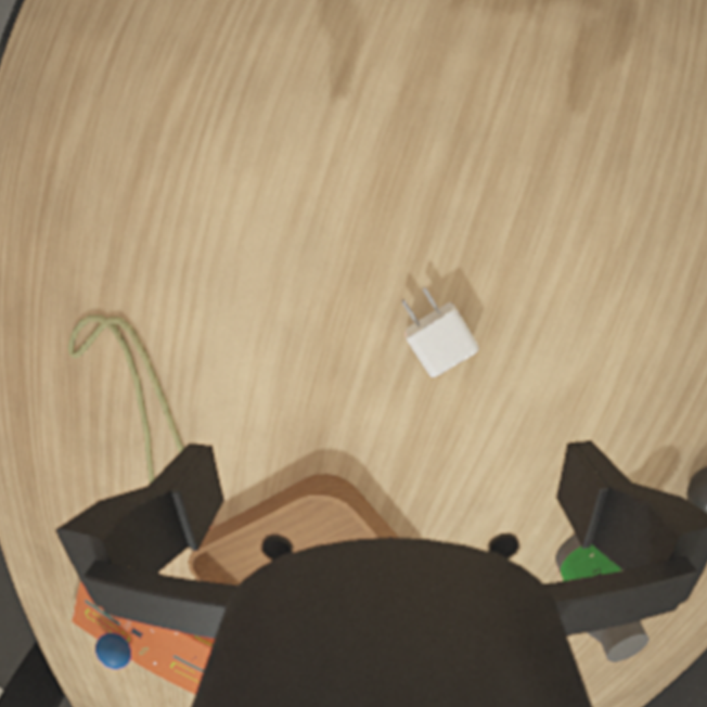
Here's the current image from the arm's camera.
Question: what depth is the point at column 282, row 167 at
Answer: 218 mm or so.

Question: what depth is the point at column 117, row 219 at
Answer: 234 mm or so.

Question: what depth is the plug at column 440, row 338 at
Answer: 216 mm or so.

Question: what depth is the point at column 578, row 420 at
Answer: 245 mm or so.

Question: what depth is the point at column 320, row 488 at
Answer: 255 mm or so.

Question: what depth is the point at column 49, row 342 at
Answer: 265 mm or so.

